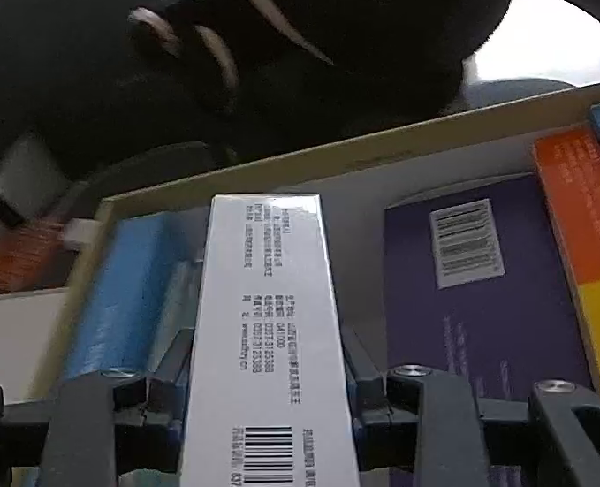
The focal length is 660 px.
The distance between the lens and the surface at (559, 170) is 0.229 meters.
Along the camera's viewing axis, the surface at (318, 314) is 0.114 meters out.
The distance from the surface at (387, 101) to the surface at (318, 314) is 0.751 meters.
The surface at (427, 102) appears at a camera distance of 0.825 meters.
